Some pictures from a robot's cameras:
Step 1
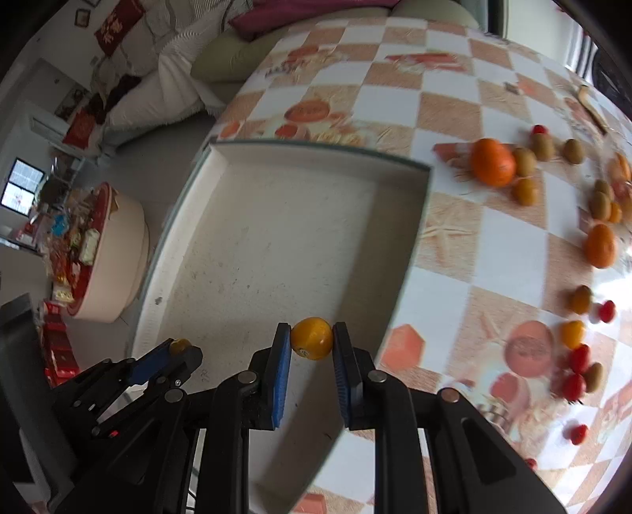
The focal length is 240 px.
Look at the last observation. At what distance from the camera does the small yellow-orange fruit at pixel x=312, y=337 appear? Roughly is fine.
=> 11 centimeters
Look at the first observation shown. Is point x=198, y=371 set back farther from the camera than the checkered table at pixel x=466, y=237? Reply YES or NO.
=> YES
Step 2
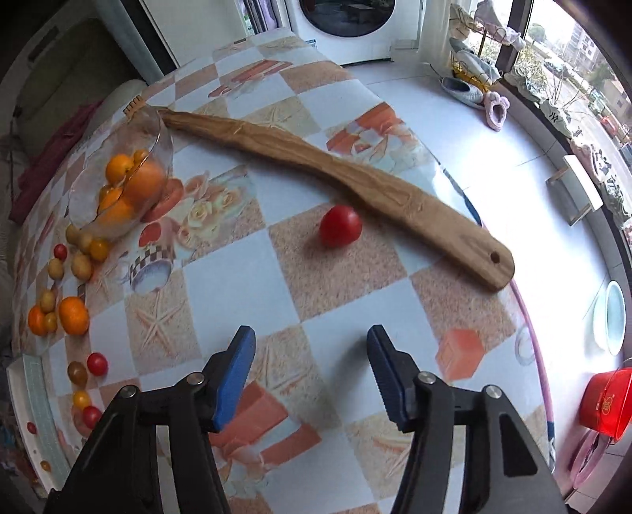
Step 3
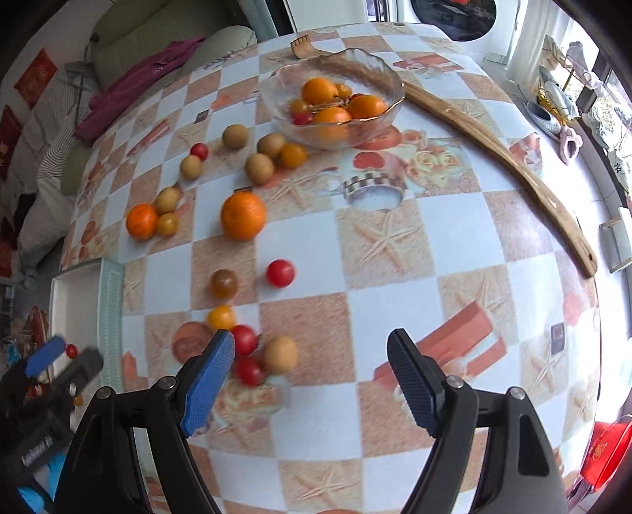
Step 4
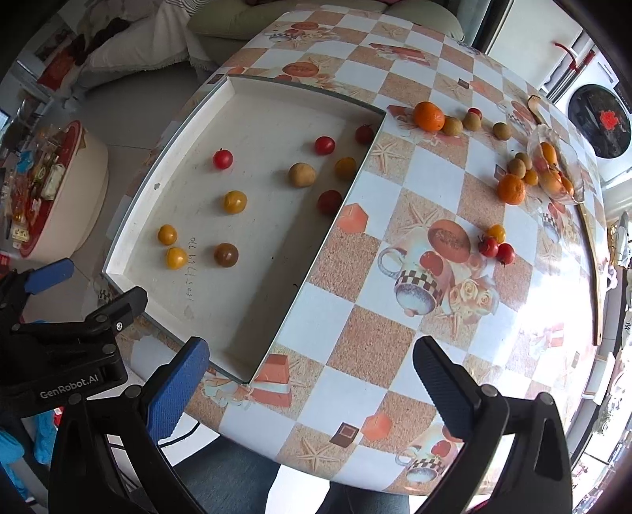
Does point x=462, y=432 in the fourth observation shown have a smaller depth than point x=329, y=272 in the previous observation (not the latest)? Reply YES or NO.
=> YES
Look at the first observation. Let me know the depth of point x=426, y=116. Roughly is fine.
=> 17 centimeters
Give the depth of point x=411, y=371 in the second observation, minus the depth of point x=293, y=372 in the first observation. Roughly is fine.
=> -8 centimeters
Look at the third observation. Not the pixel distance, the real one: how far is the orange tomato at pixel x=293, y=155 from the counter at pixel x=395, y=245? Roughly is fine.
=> 11 centimeters
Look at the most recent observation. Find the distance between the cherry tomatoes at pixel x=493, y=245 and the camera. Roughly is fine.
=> 19 centimeters
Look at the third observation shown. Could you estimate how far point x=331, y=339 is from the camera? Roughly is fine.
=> 16 centimeters
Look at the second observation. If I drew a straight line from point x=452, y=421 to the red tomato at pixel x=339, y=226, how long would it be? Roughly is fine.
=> 10 centimeters
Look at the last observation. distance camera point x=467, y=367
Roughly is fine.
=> 20 centimeters
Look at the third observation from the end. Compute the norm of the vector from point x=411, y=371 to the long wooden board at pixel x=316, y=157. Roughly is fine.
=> 14 centimeters
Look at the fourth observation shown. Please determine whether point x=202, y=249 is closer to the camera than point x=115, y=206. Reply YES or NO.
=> YES
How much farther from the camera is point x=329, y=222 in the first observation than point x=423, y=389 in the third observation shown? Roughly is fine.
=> 11 centimeters
